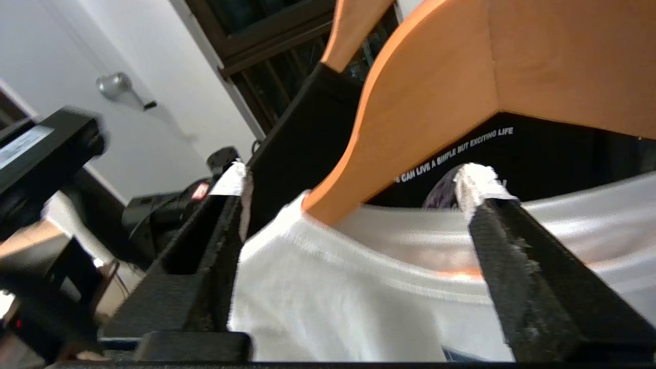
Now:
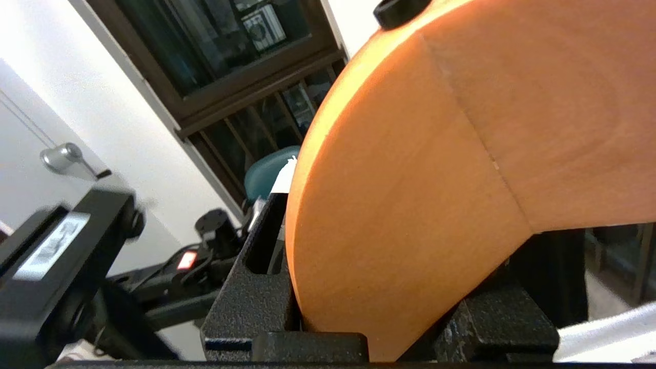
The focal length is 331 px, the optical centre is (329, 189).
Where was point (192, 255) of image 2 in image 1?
[205, 187]
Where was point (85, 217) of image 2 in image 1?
[47, 131]
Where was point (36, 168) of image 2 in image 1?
[92, 93]
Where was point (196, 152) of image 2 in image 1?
[237, 92]
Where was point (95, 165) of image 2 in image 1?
[143, 96]
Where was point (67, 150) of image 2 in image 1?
[119, 80]
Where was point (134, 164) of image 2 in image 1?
[179, 99]
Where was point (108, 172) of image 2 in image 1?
[154, 104]
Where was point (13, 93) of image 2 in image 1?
[75, 21]
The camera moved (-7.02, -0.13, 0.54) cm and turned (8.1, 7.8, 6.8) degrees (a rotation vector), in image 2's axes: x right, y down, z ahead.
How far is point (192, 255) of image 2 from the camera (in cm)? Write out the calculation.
Match in image 1: (205, 187)
Lens distortion: small
With the camera's turn undone = (205, 187) rotated by (-8.1, -7.8, -6.8) degrees = (152, 254)
Shift in x = 152 − 192 = -40 px
Pixels from centre = 152 − 329 = -177 px
Depth = (focal length × move right − pixels from centre × move ahead) ÷ shift = (331 × (-7.02) − (-177) × 0.54) ÷ (-40) = (-2323.62 − (-95.58)) ÷ (-40) = -2228.04 ÷ (-40) = 55.7 cm
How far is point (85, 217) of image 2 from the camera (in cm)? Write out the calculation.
Match in image 1: (47, 131)
Lens distortion: small
With the camera's turn undone = (47, 131) rotated by (-8.1, -7.8, -6.8) degrees = (-41, 215)
Shift in x = -41 − 85 = -126 px
Pixels from centre = -41 − 329 = -370 px
Depth = (focal length × move right − pixels from centre × move ahead) ÷ shift = (331 × (-7.02) − (-370) × 0.54) ÷ (-126) = (-2323.62 − (-199.8)) ÷ (-126) = -2123.82 ÷ (-126) = 16.9 cm
